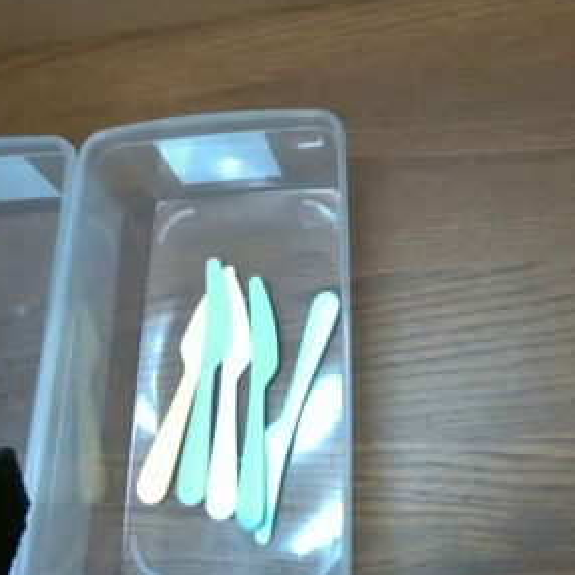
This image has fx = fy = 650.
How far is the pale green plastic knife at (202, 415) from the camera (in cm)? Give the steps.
Actual size ≈ 16.4 cm
Endpoints: (190, 505), (223, 275)
Apparent size = √((223 − 190)² + (505 − 275)²) = 232 px
Distance from the camera = focal length × actual size ÷ apparent size = 650 × 16.4 ÷ 232 = 45.9 cm
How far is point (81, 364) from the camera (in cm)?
44.4
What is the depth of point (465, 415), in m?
0.439
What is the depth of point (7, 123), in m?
0.602
